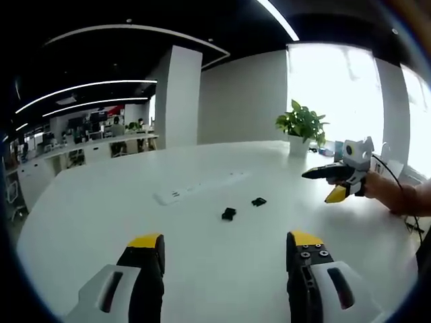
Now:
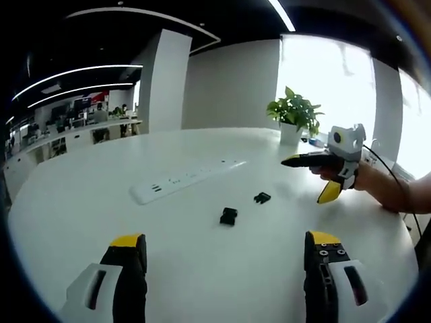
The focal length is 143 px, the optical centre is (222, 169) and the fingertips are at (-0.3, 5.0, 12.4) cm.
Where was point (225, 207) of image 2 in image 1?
[227, 207]
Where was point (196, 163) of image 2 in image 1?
[209, 175]
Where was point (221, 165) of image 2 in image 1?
[230, 176]
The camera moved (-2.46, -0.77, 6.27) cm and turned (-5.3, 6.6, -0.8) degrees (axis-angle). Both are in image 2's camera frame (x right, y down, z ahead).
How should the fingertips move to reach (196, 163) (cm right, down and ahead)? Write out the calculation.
Same point in image 1: (209, 175)
Lens distortion: small
Corrected for the turn = (209, 175) rotated by (5.3, -6.6, 0.8) degrees = (192, 161)
Parallax in x = 192 − 196 = -4 px, too small to triangulate
Estimated depth ≈ 37.1 cm
Right of the camera ≈ -6.6 cm
Down from the camera ≈ -1.6 cm
Offset = (right, down, depth) − fingertips = (-6.6, -1.6, 37.1) − (-0.3, 5.0, 12.4) = (-6.3, -6.6, 24.7) cm
Between the fingers? no
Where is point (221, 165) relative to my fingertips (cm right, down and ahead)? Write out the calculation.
Same point in image 1: (230, 176)
Lens distortion: small
Corrected for the turn = (230, 176) rotated by (5.3, -6.6, 0.8) degrees = (213, 163)
Parallax in x = 213 − 221 = -8 px, too small to triangulate
Estimated depth ≈ 37.1 cm
Right of the camera = (x − centre x) × depth ÷ focal length = (221 − 222) × 37.1 ÷ 143 = -0.3 cm
Down from the camera = (y − centre y) × depth ÷ focal length = (165 − 169) × 37.1 ÷ 143 = -1.0 cm
Offset = (right, down, depth) − fingertips = (-0.3, -1.0, 37.1) − (-0.3, 5.0, 12.4) = (0.0, -6.0, 24.7) cm
Between the fingers? no
